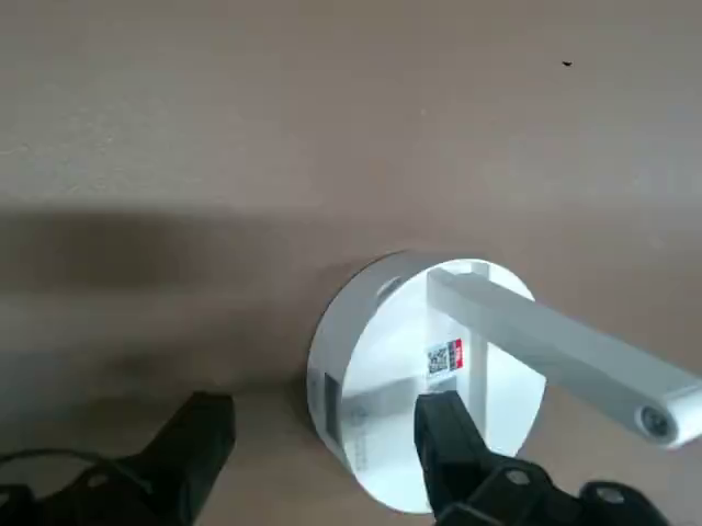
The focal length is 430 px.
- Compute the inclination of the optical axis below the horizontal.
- 63 degrees
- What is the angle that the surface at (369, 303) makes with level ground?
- 89 degrees
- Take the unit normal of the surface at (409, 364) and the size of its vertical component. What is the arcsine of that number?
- 89 degrees
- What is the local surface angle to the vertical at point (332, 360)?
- 0 degrees
